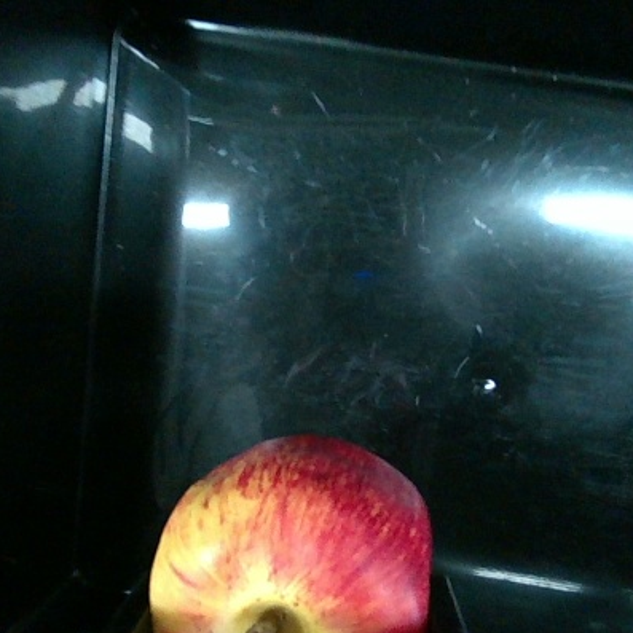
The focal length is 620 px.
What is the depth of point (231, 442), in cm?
23.9
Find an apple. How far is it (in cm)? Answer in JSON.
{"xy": [290, 573], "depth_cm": 12.3}
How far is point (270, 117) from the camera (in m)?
0.21
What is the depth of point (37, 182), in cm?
18.6
